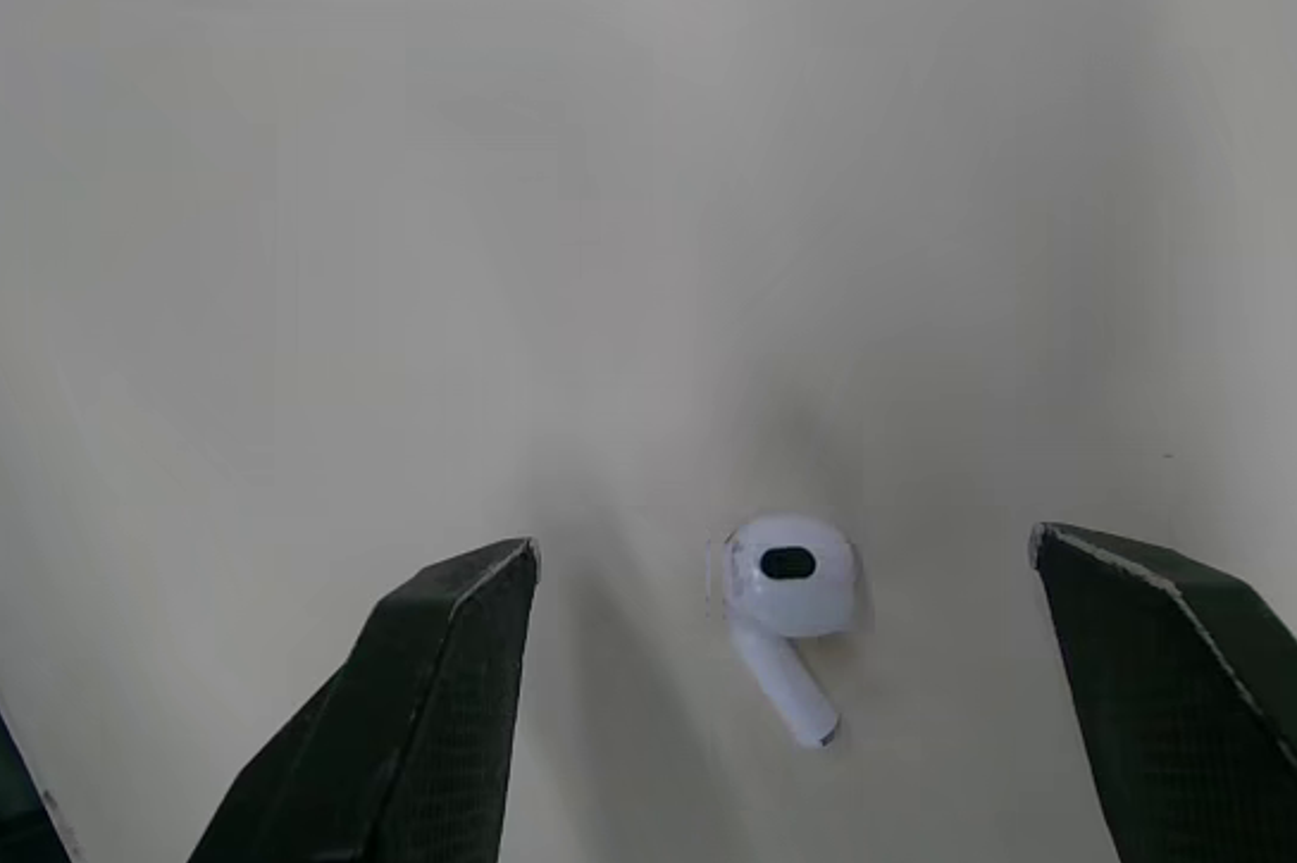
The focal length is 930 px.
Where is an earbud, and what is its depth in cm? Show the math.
Pixel: (787, 563)
Opposite edges: (730, 631), (842, 631)
Size in the image = 842 - 730 = 112 px
Actual size: about 1.4 cm
Distance from the camera = focal length * actual size / size in the image = 930 * 1.4 / 112 = 11.6 cm
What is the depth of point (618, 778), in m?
0.123
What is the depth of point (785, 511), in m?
0.115
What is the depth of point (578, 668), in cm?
12.0
